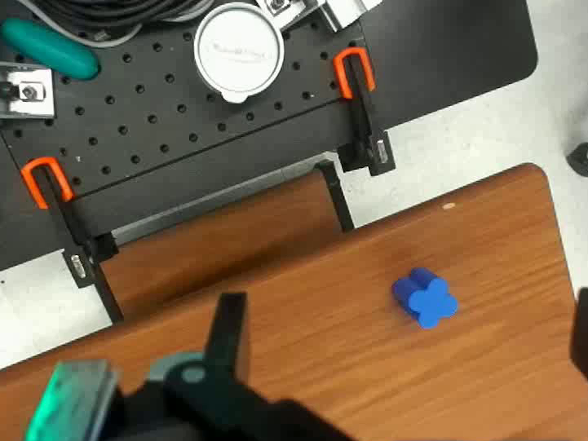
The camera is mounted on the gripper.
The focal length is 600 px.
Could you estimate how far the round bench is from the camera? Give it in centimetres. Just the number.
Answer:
not in frame
